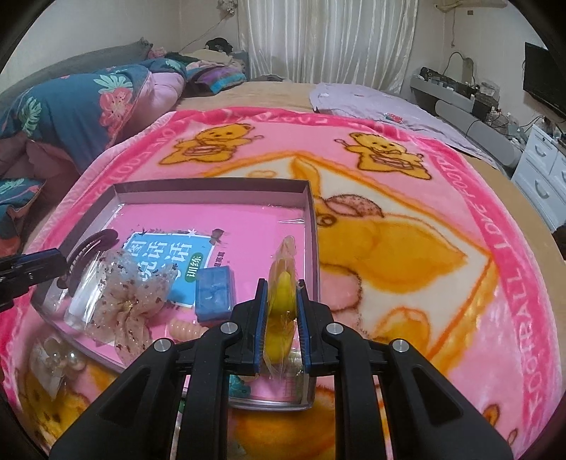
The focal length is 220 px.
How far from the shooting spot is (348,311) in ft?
0.57

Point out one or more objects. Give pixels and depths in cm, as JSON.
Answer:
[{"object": "tray", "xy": [311, 226], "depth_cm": 20.4}]

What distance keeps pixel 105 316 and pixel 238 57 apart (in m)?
2.58

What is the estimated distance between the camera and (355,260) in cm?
21.2

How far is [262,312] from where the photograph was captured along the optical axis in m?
0.09

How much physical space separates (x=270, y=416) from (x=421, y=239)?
248mm

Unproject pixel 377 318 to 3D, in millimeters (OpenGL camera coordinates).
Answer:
(85, -75, -166)

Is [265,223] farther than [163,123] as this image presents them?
No

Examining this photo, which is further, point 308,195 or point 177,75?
point 177,75

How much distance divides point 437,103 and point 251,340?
2.51m

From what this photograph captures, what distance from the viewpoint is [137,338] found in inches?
4.85

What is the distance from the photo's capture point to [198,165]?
35.3cm

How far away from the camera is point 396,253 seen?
0.22m

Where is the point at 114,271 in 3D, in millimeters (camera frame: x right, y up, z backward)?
(-147, -34, -148)

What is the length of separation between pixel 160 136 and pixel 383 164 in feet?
1.76

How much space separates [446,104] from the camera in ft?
4.41

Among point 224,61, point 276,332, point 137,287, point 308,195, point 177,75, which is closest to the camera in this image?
point 276,332

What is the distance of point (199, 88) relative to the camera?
0.94 metres
